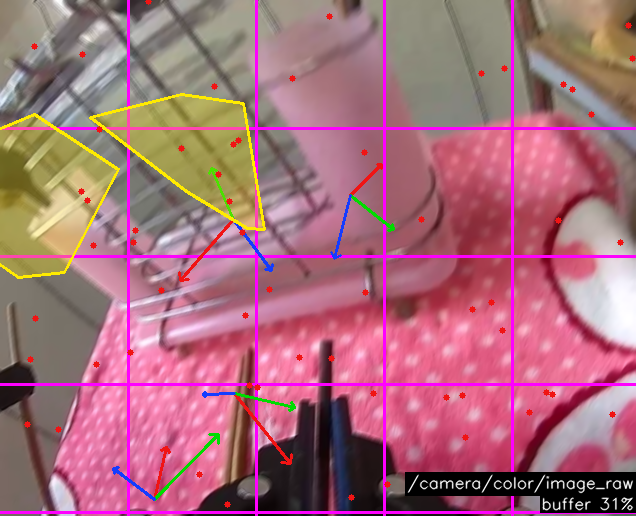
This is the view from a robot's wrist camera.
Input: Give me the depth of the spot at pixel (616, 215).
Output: 19.8 cm
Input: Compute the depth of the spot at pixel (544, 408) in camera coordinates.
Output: 15.6 cm
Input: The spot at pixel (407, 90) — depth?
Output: 92.5 cm
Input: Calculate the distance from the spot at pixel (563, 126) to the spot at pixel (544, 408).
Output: 24.9 cm
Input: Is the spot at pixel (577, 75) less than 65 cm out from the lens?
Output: Yes
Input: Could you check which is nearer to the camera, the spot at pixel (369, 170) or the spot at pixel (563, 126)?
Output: The spot at pixel (369, 170)
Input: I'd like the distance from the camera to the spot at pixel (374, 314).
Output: 25.1 cm
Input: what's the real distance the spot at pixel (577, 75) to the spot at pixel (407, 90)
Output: 66.6 cm
